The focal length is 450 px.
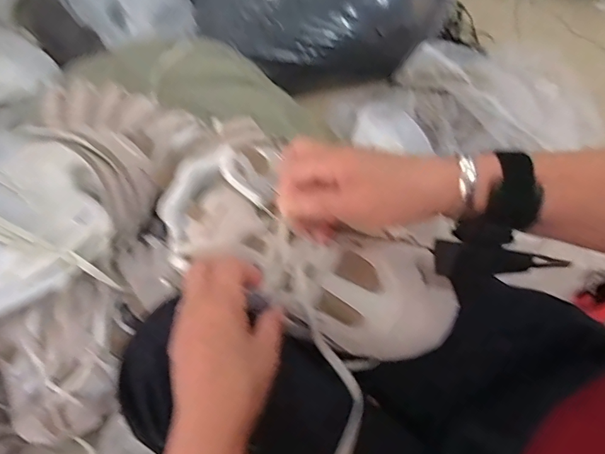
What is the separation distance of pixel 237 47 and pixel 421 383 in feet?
2.526

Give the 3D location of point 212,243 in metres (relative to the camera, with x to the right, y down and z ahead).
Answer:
(-0.074, 0.013, 0.370)

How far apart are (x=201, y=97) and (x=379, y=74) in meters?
0.416

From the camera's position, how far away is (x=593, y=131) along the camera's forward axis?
96.6 cm

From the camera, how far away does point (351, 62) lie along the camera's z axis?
927 mm

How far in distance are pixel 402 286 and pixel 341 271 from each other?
0.162 ft

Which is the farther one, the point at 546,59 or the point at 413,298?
the point at 546,59

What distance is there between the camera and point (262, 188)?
15.04 inches

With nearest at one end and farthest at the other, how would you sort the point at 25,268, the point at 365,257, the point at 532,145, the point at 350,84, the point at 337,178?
1. the point at 337,178
2. the point at 365,257
3. the point at 25,268
4. the point at 532,145
5. the point at 350,84

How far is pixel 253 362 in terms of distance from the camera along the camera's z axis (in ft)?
0.986

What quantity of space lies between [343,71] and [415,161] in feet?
2.225

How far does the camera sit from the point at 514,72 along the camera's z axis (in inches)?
37.19

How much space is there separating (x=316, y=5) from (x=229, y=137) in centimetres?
49.1

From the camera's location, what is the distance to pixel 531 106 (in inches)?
35.45

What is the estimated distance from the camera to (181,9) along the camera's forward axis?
896 millimetres

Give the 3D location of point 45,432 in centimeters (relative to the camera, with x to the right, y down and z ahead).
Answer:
(-31.1, 24.8, 54.4)

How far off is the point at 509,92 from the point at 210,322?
0.829 meters

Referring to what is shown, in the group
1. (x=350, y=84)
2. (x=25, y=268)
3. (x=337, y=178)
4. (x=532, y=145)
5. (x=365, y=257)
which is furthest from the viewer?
(x=350, y=84)

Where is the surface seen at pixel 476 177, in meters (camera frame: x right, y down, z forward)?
(0.120, -0.034, 0.313)

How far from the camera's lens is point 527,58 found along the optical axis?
98.2cm

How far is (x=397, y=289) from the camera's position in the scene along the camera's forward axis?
352mm

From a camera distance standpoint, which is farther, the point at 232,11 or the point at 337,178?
the point at 232,11
